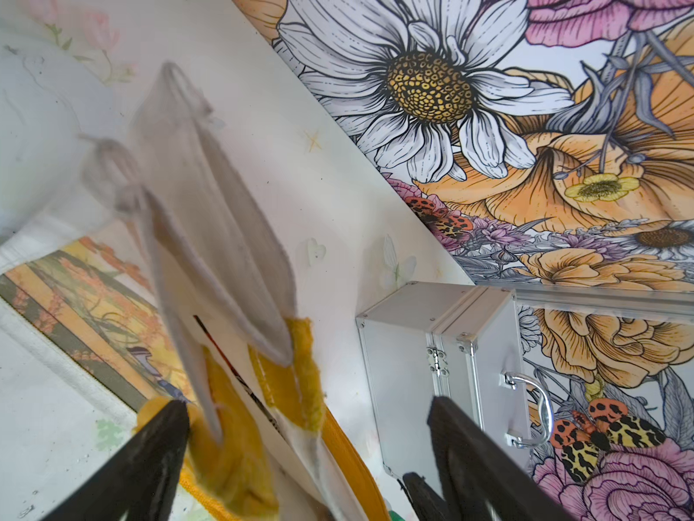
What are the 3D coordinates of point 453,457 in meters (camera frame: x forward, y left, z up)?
(0.088, -0.029, -0.052)

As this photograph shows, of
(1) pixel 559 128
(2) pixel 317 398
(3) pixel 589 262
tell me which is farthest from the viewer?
(3) pixel 589 262

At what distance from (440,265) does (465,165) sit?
0.801ft

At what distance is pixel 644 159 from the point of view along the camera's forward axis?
358mm

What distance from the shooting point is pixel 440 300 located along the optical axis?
1.458 feet

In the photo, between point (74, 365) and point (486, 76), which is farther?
point (486, 76)

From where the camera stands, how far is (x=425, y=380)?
15.36 inches

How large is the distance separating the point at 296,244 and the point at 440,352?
0.687 ft

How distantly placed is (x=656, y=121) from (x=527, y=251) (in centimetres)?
30.6

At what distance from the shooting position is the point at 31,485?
184 mm

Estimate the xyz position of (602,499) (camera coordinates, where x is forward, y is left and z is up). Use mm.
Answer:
(575, -436, -385)

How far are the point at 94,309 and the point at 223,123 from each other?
0.648ft

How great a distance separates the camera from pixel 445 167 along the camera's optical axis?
1.472ft

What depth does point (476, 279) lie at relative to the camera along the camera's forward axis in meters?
0.804

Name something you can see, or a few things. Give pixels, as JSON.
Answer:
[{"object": "art knife", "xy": [226, 360]}]

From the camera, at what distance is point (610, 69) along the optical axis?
28.4cm

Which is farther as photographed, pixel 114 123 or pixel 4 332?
pixel 114 123

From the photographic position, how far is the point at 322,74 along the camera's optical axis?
352mm
